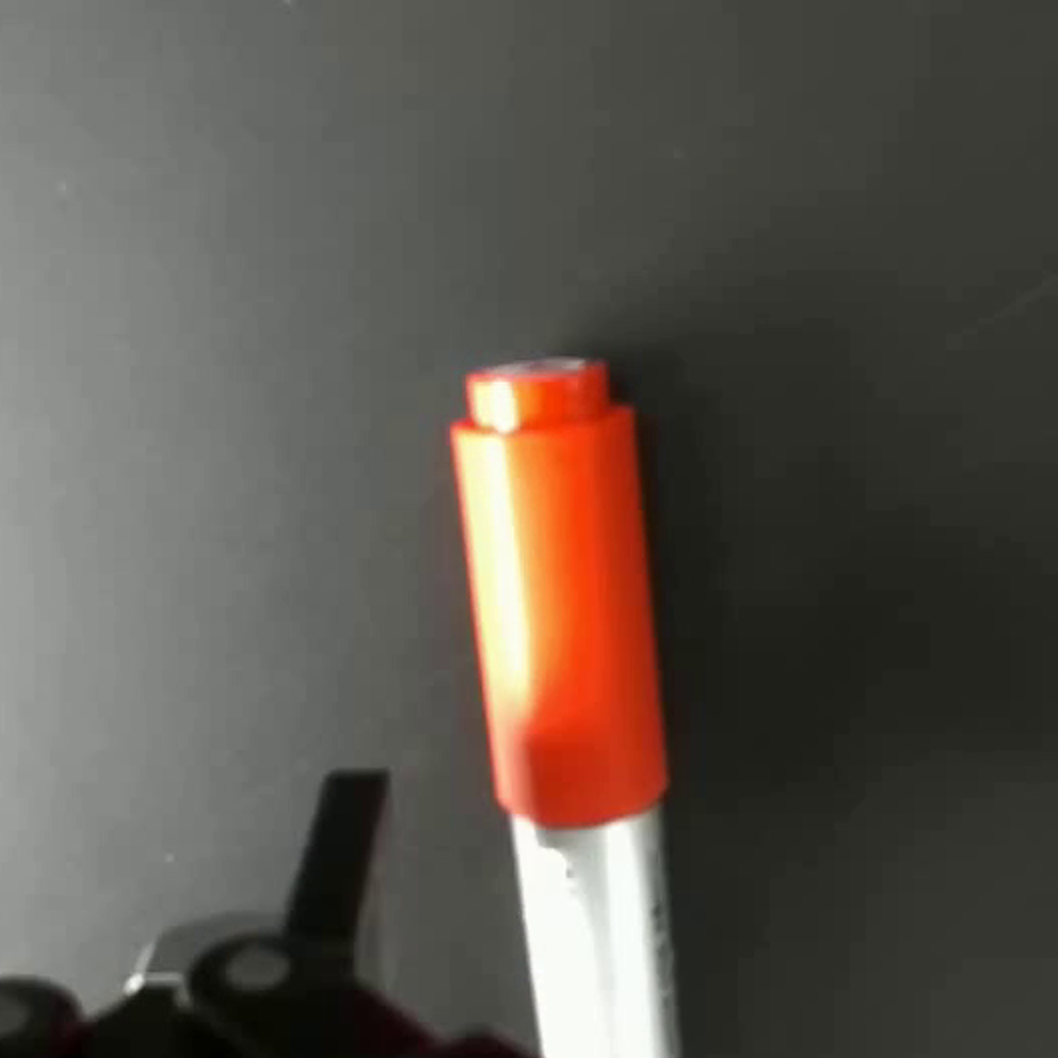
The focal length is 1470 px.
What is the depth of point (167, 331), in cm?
16.1
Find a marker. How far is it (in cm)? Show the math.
Position in the image: (545, 441)
Edges: (492, 765), (663, 748)
Size in the image = sqrt((663 - 492)^2 + (765 - 748)^2) = 172 px
Physical size: about 1.8 cm
Depth = focal length * physical size / size in the image = 1470 * 1.8 / 172 = 15.4 cm
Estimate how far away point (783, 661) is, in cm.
16.9
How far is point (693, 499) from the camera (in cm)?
16.4
